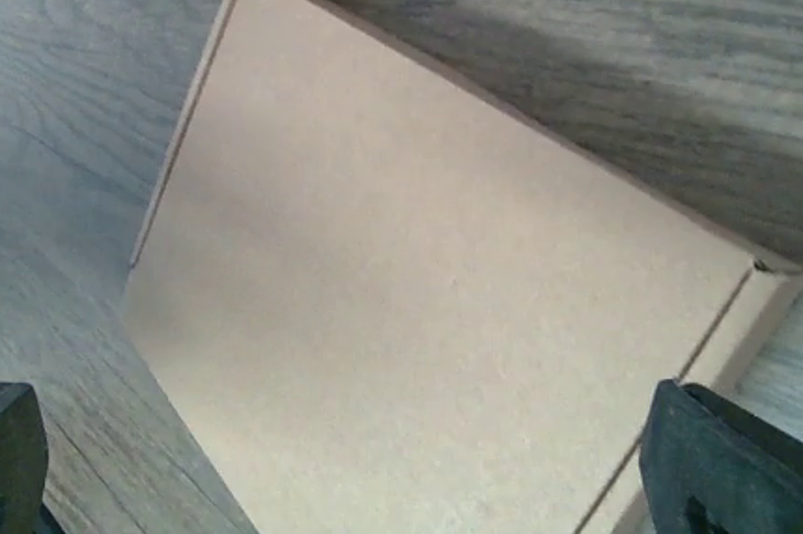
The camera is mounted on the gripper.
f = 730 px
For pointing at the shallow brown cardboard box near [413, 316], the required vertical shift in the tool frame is down.
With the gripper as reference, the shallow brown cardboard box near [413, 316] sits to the right.
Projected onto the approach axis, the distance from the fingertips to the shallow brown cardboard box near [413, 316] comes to 3.7 in.
